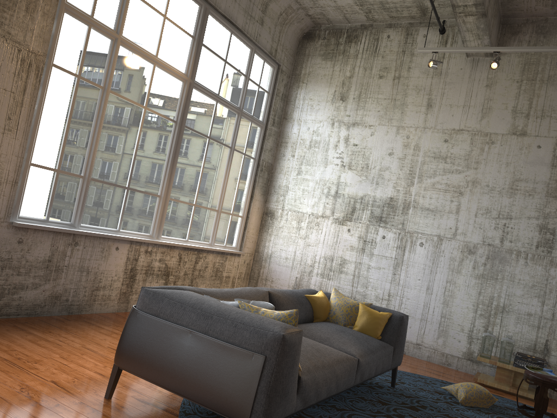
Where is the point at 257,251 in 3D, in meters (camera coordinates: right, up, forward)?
(-0.39, -0.49, 8.78)

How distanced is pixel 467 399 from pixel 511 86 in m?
4.59

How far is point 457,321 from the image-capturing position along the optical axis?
7054 mm

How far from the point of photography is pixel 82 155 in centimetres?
540

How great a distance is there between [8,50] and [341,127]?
526cm

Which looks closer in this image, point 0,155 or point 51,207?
point 0,155

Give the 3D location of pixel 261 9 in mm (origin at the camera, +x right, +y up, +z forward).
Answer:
(-275, 3446, 7731)

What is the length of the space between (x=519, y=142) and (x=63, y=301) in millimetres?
6416

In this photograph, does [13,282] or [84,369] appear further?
[13,282]

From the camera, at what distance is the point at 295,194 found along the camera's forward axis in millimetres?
8564

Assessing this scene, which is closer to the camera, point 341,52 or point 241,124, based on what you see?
point 241,124

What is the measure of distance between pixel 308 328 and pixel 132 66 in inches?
147

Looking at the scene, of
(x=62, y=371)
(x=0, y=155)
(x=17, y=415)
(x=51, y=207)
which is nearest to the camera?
(x=17, y=415)

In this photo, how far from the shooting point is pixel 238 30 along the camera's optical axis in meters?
7.42

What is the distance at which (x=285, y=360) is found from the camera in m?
2.86

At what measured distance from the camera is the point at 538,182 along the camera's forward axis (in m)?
6.78

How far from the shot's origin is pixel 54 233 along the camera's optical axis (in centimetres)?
517

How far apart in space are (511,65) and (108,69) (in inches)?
223

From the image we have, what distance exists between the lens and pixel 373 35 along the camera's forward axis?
26.9ft

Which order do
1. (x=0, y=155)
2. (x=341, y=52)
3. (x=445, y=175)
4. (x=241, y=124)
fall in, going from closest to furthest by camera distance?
1. (x=0, y=155)
2. (x=445, y=175)
3. (x=241, y=124)
4. (x=341, y=52)

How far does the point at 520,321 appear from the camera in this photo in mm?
6672

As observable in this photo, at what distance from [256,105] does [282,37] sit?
4.38 feet

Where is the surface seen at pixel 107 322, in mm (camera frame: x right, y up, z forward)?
(-1962, -1122, 5529)
